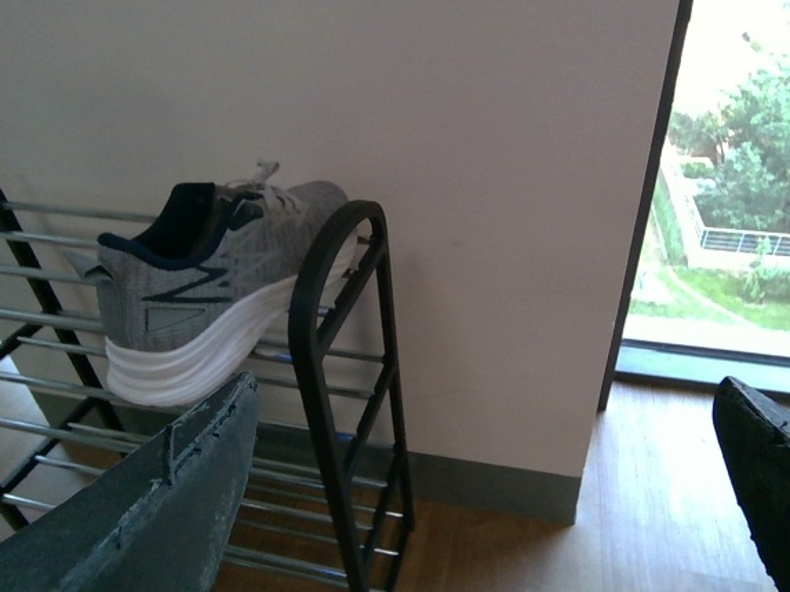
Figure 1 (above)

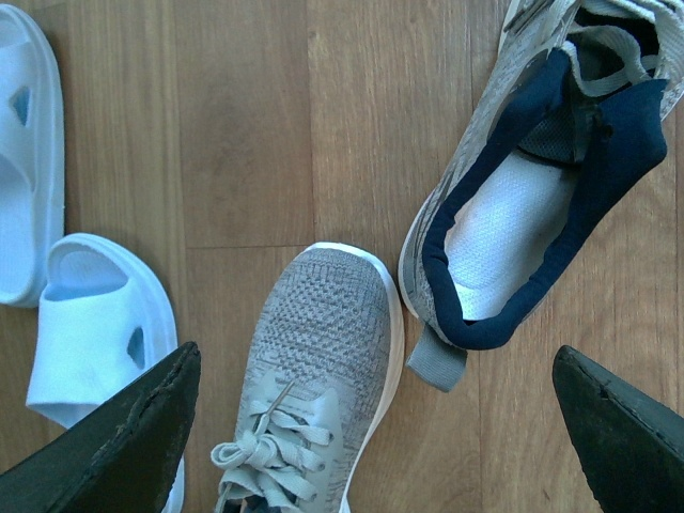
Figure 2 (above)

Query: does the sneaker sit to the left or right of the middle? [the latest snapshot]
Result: Right.
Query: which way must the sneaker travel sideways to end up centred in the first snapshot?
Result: Right.
